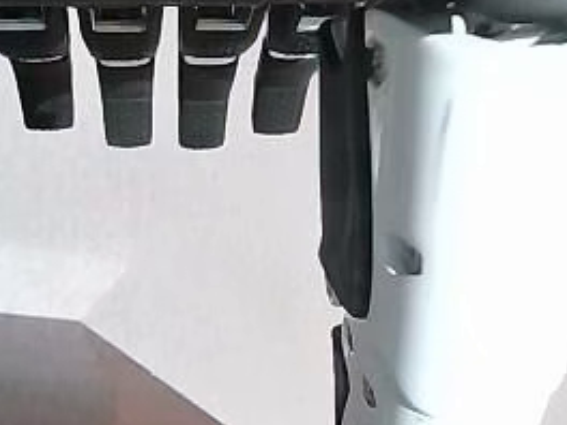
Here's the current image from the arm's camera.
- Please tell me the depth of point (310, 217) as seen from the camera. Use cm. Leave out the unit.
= 96.3
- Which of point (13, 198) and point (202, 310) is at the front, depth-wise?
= point (13, 198)
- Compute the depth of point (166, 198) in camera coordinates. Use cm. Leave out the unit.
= 81.7
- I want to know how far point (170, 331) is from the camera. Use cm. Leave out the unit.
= 82.6
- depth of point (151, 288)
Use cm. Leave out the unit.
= 80.6
